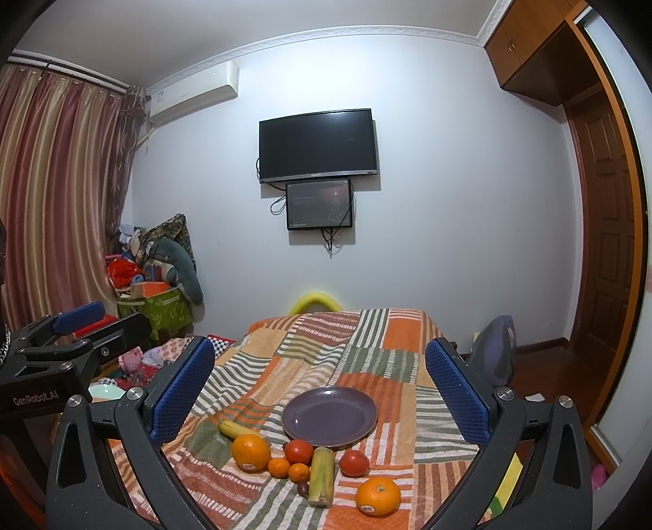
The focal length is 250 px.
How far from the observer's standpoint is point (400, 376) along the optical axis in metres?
0.593

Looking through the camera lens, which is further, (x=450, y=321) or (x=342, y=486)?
(x=450, y=321)

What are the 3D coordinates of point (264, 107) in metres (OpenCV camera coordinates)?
(-0.385, -1.152, 1.480)

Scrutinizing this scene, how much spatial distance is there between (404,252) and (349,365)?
1.007 m

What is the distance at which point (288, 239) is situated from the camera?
159.6cm

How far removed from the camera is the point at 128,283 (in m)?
1.428

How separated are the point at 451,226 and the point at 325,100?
1.159 m

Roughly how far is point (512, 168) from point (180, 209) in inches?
96.50

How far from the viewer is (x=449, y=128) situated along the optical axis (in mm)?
1291

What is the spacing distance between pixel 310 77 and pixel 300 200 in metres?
0.940

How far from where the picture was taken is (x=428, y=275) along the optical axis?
147.4 cm

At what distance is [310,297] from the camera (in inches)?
62.71

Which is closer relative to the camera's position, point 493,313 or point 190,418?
point 190,418

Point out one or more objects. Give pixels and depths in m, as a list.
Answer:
- empty purple plate (329,416): 0.456 m
- bag (495,347): 1.195 m
- cloth-covered table (367,334): 0.783 m

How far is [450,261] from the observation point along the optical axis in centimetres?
143.3

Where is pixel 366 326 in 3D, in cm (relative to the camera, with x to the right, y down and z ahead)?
(16.1, 19.1, 83.0)

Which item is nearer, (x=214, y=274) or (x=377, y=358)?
(x=377, y=358)

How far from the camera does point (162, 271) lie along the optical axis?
60.86 inches
